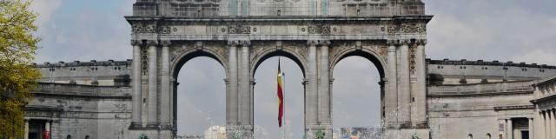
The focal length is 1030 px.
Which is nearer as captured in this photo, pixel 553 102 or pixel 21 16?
pixel 21 16

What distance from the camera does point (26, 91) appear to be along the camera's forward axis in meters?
57.7

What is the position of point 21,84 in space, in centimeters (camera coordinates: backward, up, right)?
(-5594, -83, -1398)

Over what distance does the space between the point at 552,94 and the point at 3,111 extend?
4290 centimetres

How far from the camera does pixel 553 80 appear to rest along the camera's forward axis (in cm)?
7888

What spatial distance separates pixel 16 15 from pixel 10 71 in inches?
129

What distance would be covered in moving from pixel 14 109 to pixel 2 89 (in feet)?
7.87

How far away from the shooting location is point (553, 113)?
79500 millimetres

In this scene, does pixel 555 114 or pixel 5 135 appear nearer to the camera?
pixel 5 135

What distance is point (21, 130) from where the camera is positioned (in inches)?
2333

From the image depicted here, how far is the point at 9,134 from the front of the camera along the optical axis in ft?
192

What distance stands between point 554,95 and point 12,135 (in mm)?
40467

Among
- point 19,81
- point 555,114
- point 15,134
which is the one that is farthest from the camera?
point 555,114

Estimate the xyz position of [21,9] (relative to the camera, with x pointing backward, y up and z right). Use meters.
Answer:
(-57.53, 3.33, -14.38)

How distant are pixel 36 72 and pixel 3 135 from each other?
4208 mm

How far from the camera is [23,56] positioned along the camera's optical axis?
2239 inches

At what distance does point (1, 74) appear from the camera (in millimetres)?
56156

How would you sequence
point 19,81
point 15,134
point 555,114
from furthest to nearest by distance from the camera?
point 555,114 > point 15,134 > point 19,81

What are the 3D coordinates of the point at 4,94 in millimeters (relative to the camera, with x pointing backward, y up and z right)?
(-68812, -1659, -18310)

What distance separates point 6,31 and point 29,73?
258 cm

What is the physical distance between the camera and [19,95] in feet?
189

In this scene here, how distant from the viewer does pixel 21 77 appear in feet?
185
